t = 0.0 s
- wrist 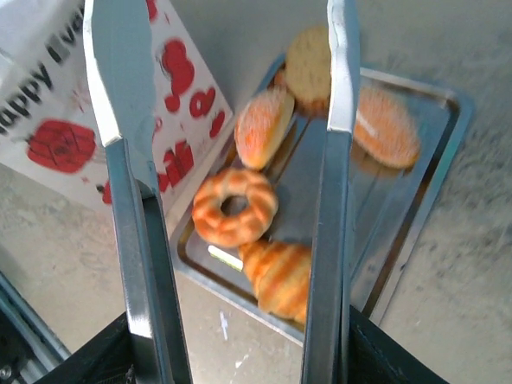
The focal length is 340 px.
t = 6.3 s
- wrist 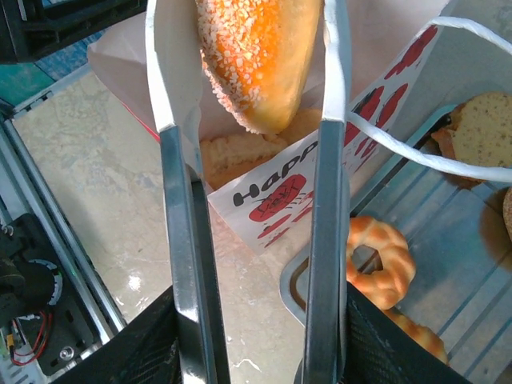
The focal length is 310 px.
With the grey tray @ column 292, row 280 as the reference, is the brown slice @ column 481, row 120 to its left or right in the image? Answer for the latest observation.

right

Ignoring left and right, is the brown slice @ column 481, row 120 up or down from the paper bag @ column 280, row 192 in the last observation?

up

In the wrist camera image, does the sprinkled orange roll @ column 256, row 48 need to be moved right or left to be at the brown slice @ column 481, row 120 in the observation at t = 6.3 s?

right

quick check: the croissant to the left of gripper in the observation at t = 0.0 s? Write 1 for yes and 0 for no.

0

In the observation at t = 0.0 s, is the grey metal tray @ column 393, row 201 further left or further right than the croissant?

right

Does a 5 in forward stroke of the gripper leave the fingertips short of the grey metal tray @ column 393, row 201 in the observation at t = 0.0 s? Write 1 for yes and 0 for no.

1

